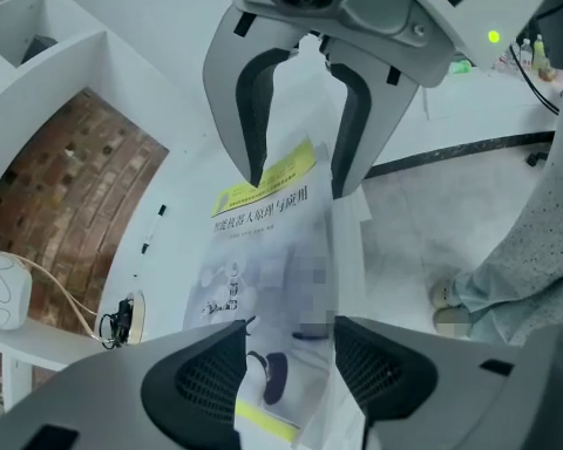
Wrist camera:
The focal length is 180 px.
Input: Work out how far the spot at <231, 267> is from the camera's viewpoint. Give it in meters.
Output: Roughly 0.173 meters
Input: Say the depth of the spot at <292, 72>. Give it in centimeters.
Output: Roughly 44.4 centimeters
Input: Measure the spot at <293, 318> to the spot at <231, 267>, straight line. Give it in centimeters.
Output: Roughly 8.7 centimeters
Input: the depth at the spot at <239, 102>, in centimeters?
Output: Roughly 8.5 centimeters
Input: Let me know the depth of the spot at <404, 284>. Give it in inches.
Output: Roughly 25.4 inches
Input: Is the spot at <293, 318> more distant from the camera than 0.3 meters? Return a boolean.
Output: False
